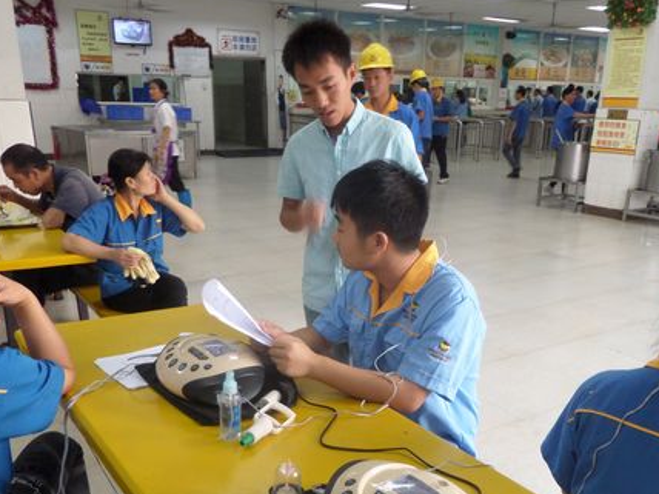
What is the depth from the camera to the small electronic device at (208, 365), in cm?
148.2
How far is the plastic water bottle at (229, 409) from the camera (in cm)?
122.6
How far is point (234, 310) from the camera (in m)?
1.484
